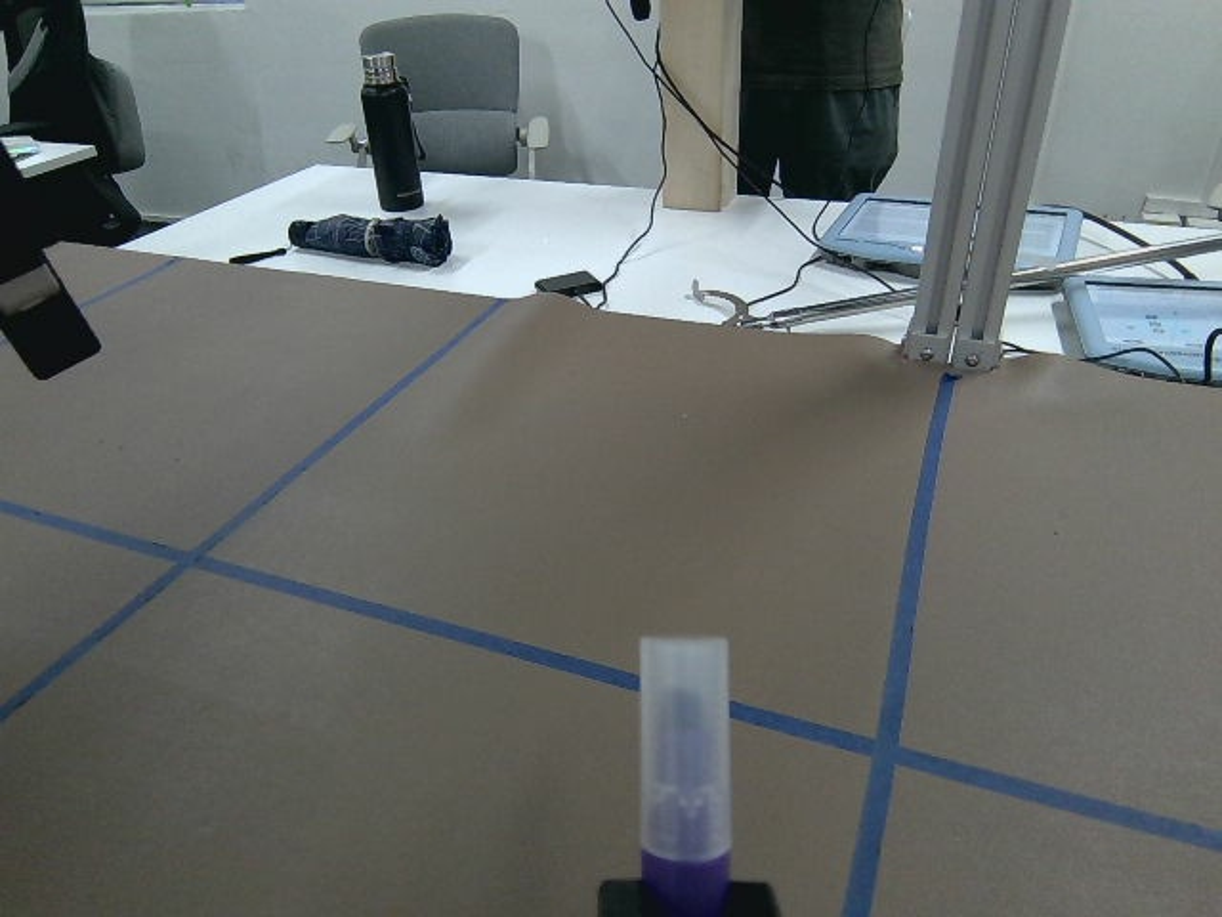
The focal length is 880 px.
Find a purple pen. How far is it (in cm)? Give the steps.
Pixel: (684, 870)
Opposite edges: (642, 777), (728, 777)
Apparent size = 728 - 642 = 86 px
Actual size ≈ 1.6 cm
Depth = focal length · actual size / apparent size = 880 · 1.6 / 86 = 16.4 cm
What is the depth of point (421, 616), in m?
0.48
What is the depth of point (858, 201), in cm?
125.9
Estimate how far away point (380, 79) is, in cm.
129.0
